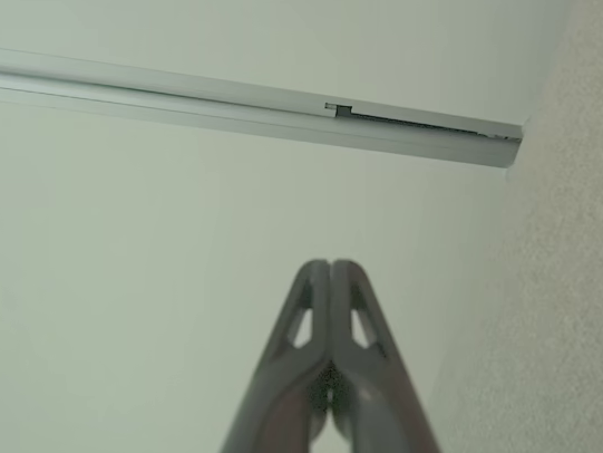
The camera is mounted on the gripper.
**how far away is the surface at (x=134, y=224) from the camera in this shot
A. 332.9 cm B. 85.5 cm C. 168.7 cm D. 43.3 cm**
B

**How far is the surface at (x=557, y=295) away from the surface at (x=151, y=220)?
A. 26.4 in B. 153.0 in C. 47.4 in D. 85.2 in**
A

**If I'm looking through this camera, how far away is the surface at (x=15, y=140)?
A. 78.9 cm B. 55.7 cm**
A

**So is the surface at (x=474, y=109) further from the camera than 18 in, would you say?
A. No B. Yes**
B

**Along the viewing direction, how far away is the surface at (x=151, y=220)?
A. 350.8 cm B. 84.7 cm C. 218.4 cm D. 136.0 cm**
B

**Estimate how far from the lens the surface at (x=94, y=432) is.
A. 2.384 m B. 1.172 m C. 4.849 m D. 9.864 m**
B

